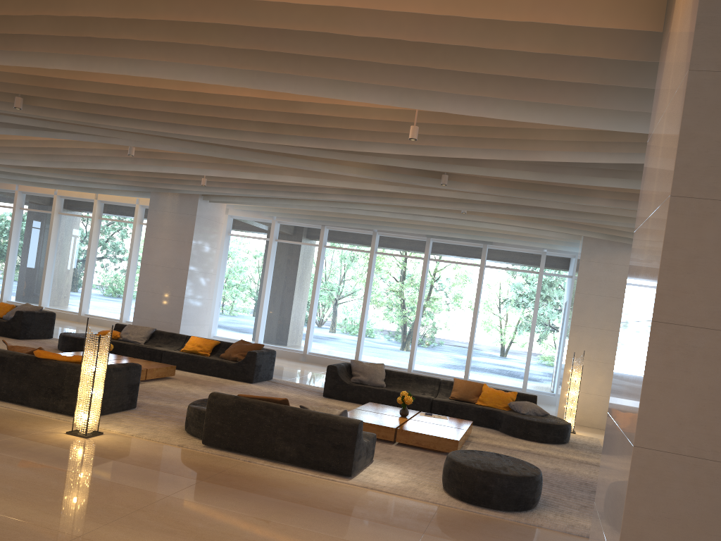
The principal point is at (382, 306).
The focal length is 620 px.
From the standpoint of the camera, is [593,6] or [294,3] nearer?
[593,6]

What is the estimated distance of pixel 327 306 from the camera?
16063 millimetres

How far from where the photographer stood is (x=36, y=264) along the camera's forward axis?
18.3 meters

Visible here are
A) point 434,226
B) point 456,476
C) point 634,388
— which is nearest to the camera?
point 634,388

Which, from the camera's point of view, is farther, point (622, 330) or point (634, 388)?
point (622, 330)

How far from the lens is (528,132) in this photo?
6.47 meters

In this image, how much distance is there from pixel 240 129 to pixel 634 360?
5.66m

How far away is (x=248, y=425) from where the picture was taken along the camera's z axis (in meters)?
6.38

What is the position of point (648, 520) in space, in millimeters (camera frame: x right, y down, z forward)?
(1305, 1048, 3065)

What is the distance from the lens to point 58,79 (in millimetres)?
7452

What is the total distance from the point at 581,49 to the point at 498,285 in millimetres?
10641

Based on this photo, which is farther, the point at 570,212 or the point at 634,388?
the point at 570,212

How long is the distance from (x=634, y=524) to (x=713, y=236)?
1.46m

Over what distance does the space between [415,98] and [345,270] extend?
10590 mm

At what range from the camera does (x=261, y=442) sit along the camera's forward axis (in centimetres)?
635

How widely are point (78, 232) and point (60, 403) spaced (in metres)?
12.6

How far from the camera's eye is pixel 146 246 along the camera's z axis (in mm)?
14383

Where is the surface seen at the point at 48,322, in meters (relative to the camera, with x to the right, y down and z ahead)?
(-6.96, 0.34, 13.01)

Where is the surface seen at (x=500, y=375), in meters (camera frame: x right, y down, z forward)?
(2.84, 1.65, 14.92)

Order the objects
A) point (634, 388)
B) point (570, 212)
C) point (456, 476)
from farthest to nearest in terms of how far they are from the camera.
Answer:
point (570, 212) > point (456, 476) > point (634, 388)

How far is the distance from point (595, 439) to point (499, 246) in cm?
570

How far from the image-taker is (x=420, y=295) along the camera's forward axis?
50.0 ft

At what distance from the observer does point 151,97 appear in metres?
7.32
